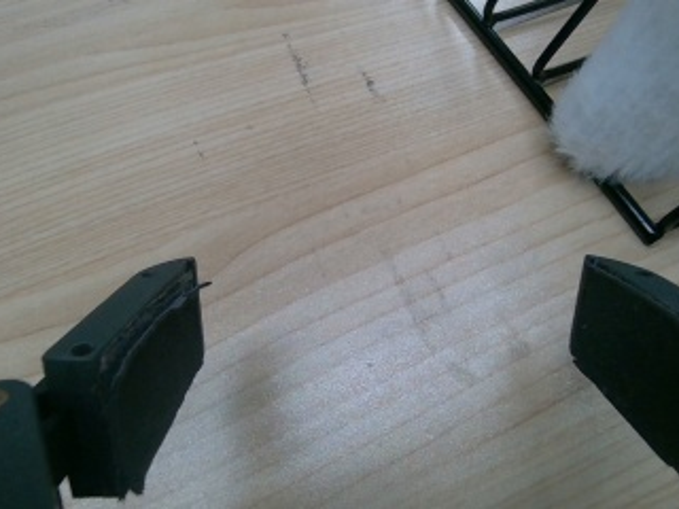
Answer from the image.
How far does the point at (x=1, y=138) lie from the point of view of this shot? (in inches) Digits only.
6.6
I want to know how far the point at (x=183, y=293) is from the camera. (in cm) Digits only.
8.7
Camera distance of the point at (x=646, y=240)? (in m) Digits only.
0.132
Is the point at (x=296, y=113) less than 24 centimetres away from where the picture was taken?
yes
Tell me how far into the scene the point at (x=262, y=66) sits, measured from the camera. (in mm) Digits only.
173
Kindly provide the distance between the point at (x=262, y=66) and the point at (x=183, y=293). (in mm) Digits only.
116
